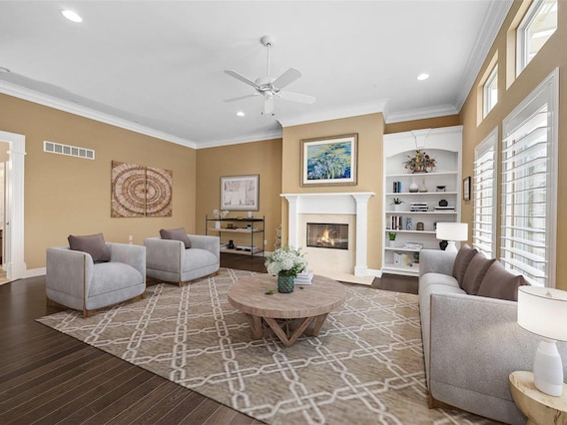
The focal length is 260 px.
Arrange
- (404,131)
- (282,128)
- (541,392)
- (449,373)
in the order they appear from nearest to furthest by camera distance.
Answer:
(541,392)
(449,373)
(404,131)
(282,128)

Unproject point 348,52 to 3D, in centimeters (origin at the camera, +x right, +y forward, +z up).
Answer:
(81, 319, 197)

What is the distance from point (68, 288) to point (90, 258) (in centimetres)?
49

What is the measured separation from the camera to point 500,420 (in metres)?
1.42

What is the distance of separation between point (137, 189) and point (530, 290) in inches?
271

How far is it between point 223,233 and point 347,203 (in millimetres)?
3896

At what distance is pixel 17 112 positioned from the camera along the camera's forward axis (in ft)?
14.8

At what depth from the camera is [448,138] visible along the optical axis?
4511 millimetres

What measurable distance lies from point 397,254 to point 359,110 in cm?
284

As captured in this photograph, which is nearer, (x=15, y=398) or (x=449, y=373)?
(x=449, y=373)

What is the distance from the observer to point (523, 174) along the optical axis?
229 centimetres

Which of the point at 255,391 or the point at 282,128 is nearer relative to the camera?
the point at 255,391

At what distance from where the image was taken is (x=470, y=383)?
4.79ft

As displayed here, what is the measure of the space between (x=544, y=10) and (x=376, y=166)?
2860mm

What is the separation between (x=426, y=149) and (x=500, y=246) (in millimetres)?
2785

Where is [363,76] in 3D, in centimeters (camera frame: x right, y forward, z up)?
(117, 374, 197)

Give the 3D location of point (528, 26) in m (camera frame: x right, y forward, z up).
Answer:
(2.19, 2.23, 1.66)

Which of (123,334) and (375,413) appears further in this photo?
(123,334)

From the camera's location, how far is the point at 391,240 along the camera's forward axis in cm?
506

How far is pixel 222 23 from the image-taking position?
2.76 meters

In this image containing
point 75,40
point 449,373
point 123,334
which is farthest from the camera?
point 75,40

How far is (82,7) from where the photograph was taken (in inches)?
104

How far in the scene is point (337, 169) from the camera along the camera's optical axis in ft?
16.6
